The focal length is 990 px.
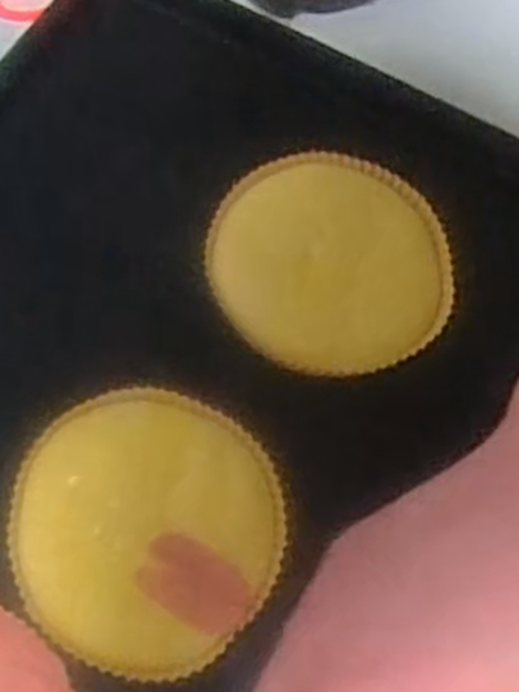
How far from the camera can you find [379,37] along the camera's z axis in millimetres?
745

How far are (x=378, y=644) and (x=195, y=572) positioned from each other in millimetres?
286

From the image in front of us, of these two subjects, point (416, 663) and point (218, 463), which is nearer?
point (416, 663)

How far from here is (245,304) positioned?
1.947ft

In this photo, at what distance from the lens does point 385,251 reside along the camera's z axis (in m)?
0.616

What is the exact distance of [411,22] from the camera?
2.448 feet

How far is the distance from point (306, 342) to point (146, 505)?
0.438ft

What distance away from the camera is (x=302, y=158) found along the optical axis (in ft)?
2.080

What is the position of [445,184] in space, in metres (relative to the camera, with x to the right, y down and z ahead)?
(0.123, -0.109, 0.670)

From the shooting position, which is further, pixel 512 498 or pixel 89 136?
pixel 89 136

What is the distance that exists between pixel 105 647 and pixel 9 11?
0.430 m

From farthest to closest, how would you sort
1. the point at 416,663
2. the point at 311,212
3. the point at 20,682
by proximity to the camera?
the point at 311,212 > the point at 20,682 > the point at 416,663

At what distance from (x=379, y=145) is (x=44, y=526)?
330 millimetres

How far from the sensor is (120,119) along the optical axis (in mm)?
659

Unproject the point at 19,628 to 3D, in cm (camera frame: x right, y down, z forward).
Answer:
(-12.4, 14.3, 52.2)

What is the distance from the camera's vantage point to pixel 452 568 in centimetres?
27.7

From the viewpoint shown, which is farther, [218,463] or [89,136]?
[89,136]

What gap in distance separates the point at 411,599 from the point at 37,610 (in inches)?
11.92

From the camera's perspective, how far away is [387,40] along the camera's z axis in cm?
74.8

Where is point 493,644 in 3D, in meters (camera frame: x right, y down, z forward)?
(0.057, 0.072, 0.265)

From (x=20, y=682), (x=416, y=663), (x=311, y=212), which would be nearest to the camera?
(x=416, y=663)

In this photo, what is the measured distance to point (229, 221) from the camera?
0.602 metres

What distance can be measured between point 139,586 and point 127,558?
0.015m
